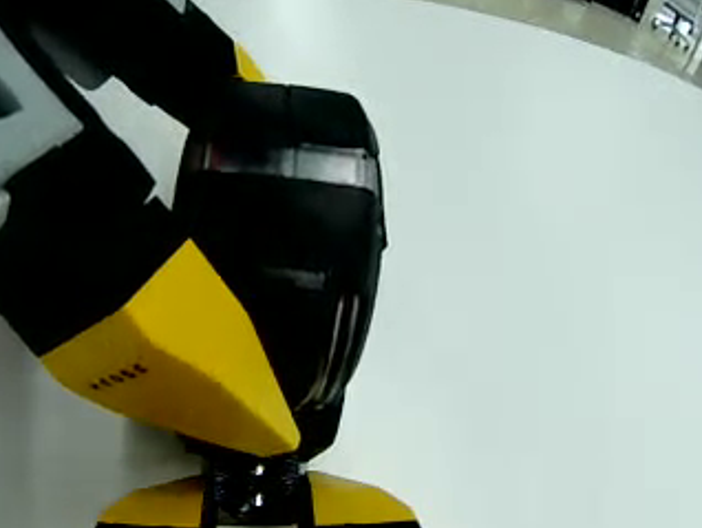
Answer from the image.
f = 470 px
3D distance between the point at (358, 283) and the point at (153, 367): 42 mm.
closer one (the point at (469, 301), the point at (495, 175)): The point at (469, 301).
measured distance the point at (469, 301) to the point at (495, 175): 87 mm.
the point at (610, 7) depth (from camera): 3614 mm.
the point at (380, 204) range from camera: 98 mm.
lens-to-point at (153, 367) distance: 63 mm.
